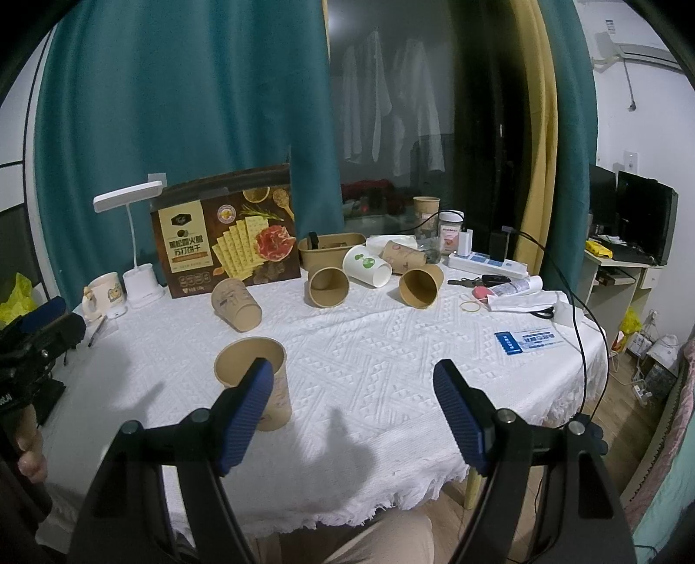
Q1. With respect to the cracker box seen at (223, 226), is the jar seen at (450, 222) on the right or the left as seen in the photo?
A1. right

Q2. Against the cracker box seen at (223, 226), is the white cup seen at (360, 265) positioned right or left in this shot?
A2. right

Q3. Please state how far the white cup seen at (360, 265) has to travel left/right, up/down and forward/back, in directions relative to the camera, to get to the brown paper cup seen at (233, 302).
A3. 212 mm to the left, 70 mm down, 122 mm back

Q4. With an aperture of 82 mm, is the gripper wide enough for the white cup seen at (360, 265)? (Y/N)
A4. Y

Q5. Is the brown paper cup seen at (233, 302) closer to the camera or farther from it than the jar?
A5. closer

